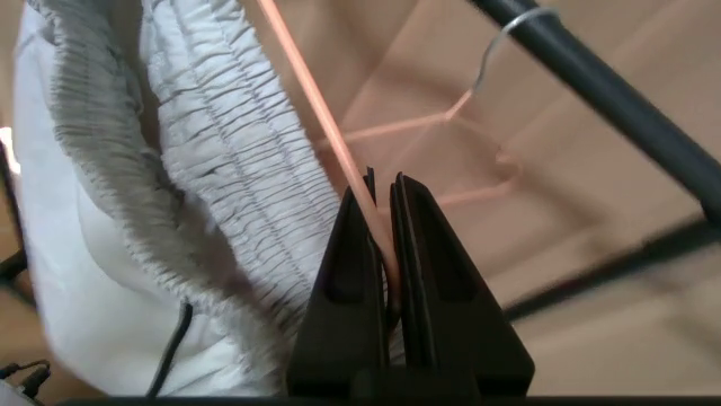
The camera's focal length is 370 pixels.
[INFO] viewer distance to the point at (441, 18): 411 mm
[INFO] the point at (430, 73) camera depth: 463 mm
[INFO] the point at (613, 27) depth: 365 mm
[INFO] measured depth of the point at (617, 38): 370 mm
